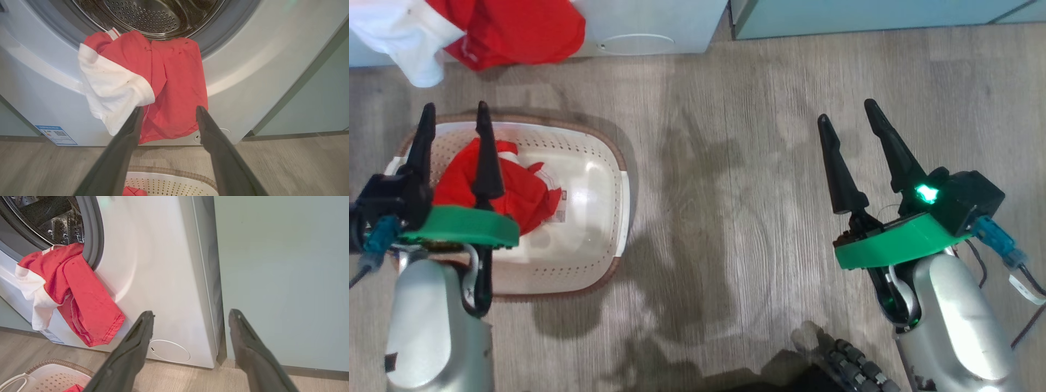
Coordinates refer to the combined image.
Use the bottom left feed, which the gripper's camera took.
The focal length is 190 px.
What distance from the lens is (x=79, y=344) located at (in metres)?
0.643

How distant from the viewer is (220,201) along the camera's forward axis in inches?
7.86

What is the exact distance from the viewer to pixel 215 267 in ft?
0.943

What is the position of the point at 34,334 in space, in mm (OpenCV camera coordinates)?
(-593, 172, 824)

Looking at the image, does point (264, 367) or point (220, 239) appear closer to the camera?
point (264, 367)

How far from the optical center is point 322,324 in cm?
28.1

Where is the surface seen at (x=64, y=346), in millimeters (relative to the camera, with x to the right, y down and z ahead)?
(-400, 193, 710)

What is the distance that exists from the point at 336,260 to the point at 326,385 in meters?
0.373

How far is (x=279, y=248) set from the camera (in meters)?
0.217

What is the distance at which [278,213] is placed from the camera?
190mm

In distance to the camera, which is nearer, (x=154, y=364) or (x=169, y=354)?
(x=169, y=354)

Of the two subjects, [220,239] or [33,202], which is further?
[33,202]

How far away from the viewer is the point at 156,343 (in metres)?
0.473

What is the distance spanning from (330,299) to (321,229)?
0.380 ft

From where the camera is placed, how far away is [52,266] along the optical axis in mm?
393

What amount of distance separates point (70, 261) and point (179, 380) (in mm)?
396

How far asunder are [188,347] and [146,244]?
27.2 centimetres

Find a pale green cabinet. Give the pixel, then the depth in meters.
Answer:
[326, 263], 0.211 meters

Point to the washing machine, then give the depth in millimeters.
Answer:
(159,263), 283 millimeters
